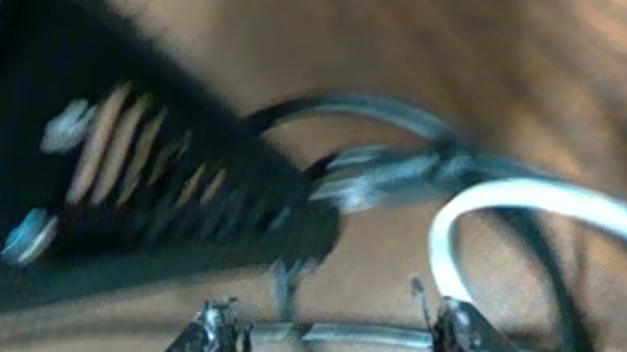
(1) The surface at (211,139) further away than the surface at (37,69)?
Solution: Yes.
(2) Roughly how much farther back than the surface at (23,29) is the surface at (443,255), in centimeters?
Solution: 9.7
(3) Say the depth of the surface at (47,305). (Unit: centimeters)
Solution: 12.3
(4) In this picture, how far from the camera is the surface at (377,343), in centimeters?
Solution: 20.1
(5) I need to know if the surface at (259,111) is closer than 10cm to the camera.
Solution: No.
